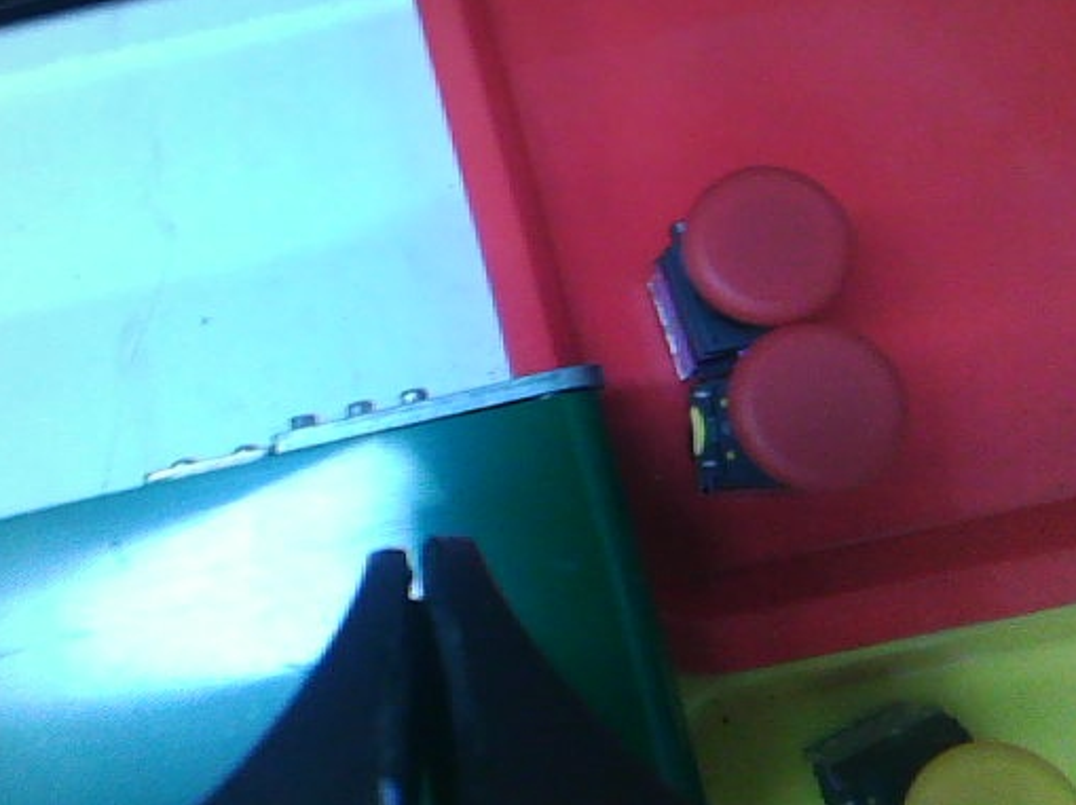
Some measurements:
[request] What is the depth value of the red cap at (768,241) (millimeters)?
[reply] 240 millimeters.
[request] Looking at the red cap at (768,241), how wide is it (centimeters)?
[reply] 3.7 centimeters.
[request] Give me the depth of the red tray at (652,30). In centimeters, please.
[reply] 33.5 centimeters.
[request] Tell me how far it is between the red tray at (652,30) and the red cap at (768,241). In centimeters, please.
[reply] 12.2 centimeters.
